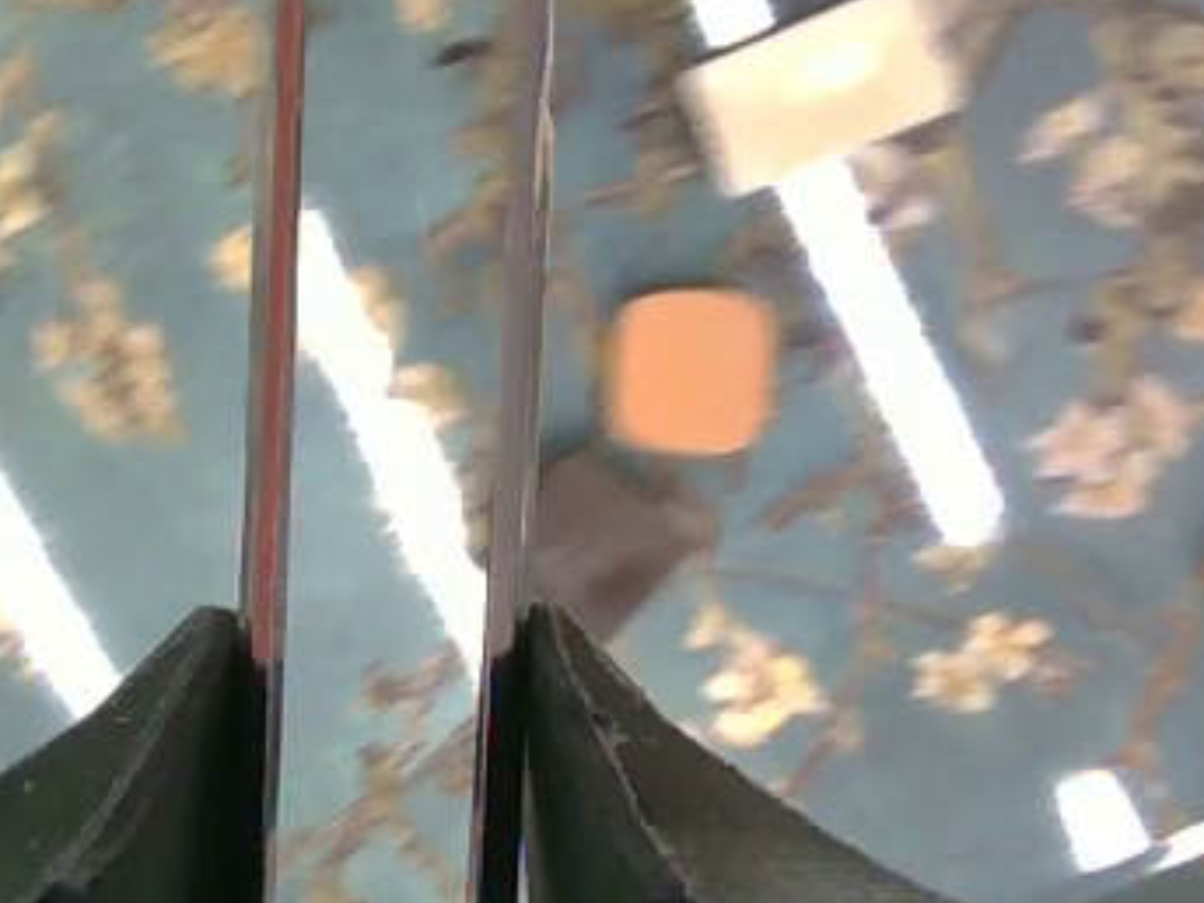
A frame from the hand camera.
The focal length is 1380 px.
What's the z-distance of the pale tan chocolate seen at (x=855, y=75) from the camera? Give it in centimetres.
20.6cm

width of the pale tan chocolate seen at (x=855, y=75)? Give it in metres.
0.021m

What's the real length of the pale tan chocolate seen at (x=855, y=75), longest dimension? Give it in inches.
1.4in

